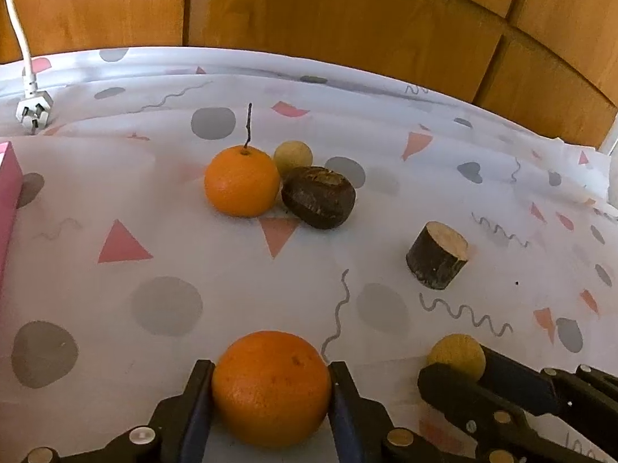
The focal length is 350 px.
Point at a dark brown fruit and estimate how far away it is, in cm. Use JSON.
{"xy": [320, 196], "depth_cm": 18.4}
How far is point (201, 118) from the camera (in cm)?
22.1
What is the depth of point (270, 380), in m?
0.10
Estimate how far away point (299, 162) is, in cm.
20.9
